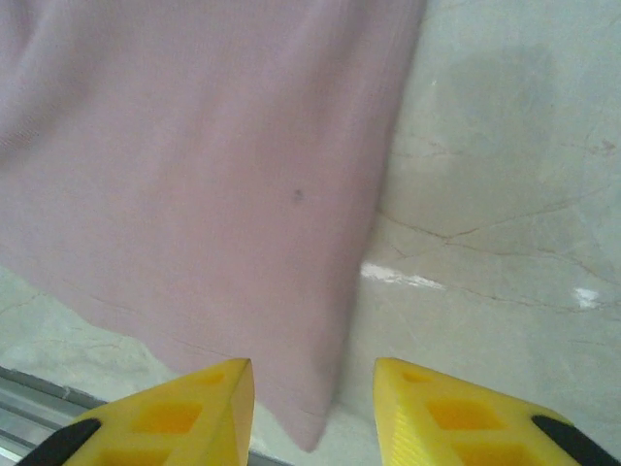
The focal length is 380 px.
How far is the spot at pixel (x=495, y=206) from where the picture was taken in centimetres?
Roughly 10.6cm.
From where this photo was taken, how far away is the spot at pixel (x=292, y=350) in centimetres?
Roughly 15.0cm.
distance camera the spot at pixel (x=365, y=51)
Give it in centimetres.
Roughly 10.7cm.
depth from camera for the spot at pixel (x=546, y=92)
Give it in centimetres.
Roughly 9.4cm.
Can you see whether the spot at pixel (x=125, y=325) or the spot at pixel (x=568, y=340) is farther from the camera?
The spot at pixel (x=125, y=325).
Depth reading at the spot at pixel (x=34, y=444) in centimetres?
Roughly 26.9cm.
